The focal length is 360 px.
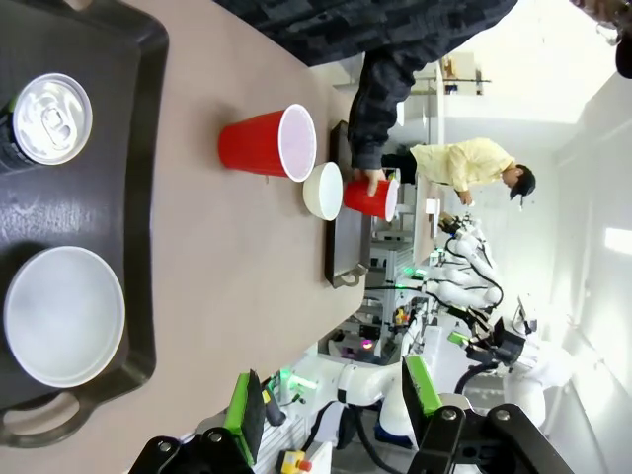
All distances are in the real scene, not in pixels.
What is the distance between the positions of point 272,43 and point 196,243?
14.06 inches

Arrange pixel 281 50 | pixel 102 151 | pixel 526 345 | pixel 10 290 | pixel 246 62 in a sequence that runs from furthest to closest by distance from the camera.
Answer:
1. pixel 526 345
2. pixel 281 50
3. pixel 246 62
4. pixel 102 151
5. pixel 10 290

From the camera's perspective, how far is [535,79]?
350.8 cm

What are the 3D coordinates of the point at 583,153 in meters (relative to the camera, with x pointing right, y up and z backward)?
(3.003, 0.998, -3.146)

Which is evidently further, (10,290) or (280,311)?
(280,311)

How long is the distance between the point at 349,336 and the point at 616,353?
7.784ft

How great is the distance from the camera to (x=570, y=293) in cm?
326.4

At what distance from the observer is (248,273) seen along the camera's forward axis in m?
0.547

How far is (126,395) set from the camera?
33.7 centimetres

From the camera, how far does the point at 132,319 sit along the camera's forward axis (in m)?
0.338

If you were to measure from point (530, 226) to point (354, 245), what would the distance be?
12.940 feet

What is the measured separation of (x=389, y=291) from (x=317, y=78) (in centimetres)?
207.9

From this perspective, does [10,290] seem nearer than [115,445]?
Yes

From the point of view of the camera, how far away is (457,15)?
18.56 inches

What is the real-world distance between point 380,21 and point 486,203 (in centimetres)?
431.8

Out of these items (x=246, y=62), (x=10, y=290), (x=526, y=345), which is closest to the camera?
(x=10, y=290)

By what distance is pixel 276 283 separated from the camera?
62.4 centimetres

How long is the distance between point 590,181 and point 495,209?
4.534 ft

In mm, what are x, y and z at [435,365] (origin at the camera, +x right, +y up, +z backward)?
(814, -836, -2239)

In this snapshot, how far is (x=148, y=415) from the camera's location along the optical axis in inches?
14.38

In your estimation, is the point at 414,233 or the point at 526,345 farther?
the point at 414,233

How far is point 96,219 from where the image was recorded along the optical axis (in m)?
0.296

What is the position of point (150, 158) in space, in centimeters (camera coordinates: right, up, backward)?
(-16.5, 8.4, -32.6)
